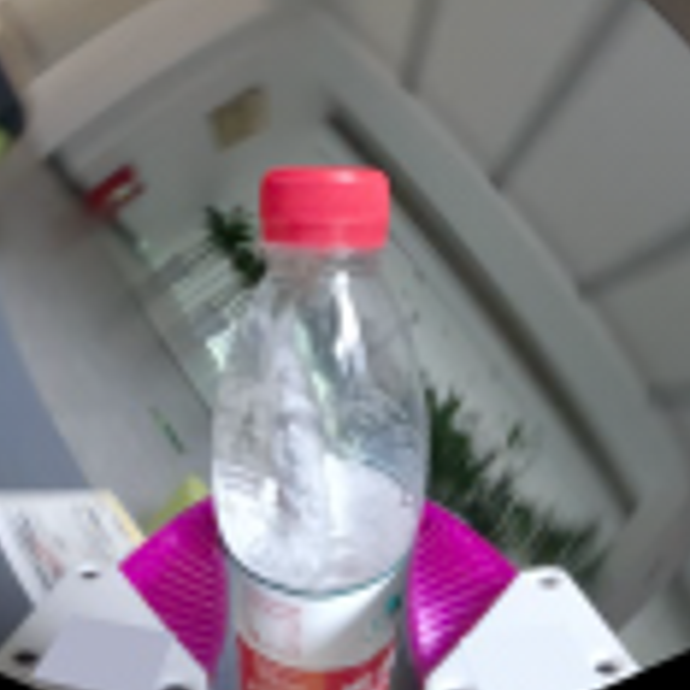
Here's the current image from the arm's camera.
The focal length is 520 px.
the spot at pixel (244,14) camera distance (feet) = 13
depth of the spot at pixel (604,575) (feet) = 12
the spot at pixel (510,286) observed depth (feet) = 17
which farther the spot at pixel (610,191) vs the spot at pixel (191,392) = spot at pixel (191,392)
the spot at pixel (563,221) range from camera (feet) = 12
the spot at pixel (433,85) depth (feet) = 13
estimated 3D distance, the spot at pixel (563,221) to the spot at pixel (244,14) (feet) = 11
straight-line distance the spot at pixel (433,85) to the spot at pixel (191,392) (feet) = 11
